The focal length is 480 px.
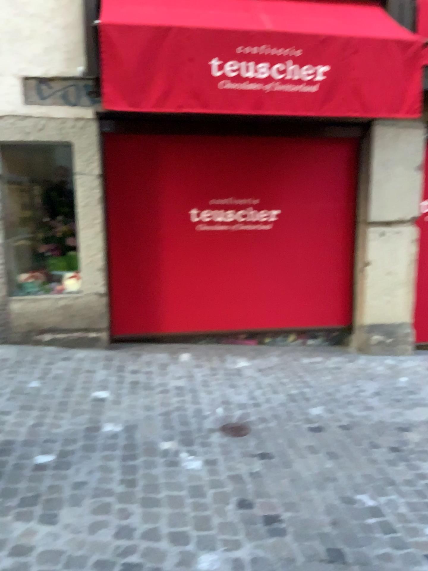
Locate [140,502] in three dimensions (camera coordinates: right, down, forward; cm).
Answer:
(-33, 101, 216)

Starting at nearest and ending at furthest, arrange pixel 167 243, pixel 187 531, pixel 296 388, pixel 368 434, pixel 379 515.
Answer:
pixel 187 531 → pixel 379 515 → pixel 368 434 → pixel 296 388 → pixel 167 243

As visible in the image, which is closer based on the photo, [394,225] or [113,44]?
[113,44]

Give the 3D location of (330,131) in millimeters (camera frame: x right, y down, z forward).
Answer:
(1087, -1373, 4453)

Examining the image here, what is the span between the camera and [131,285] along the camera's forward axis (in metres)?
4.38

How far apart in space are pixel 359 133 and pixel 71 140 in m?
2.60

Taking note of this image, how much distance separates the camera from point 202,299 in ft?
14.8

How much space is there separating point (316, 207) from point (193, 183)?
1.21 m

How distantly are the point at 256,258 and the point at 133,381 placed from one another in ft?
5.61

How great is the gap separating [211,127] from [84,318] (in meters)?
1.99

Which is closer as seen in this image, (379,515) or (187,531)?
(187,531)

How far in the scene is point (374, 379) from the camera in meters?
4.01

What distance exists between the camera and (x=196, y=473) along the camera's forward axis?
2439mm

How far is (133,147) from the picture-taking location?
4.21 metres

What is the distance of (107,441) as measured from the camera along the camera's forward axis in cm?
266

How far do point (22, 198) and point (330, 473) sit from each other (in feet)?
11.7

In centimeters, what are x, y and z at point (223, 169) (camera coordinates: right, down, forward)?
(9, -101, 439)

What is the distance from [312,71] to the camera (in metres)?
3.42

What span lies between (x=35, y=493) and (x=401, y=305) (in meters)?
3.67

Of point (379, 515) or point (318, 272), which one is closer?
point (379, 515)

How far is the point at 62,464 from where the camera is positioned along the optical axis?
94.8 inches

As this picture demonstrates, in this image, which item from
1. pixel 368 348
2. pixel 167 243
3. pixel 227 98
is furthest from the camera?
pixel 368 348

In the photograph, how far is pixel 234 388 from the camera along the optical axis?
3621 millimetres
